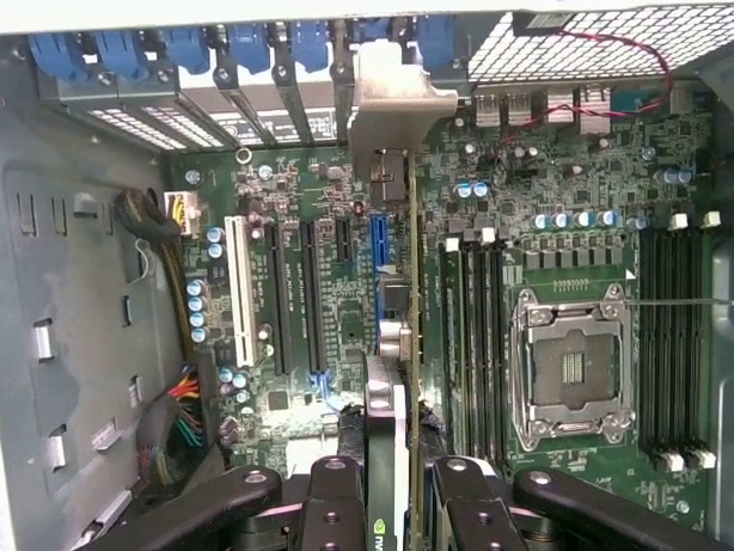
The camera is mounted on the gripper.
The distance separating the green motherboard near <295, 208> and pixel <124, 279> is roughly 10.0 cm.
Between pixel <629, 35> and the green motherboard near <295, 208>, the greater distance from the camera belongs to the green motherboard near <295, 208>.
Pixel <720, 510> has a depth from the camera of 29.7 cm.
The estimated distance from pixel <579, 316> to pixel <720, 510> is 16.0 cm.
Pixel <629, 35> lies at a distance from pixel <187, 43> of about 16.8 cm.
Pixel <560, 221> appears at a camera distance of 27.4 cm.
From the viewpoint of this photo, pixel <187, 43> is 14.9 cm away.
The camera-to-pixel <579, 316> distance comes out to 28.4 cm.
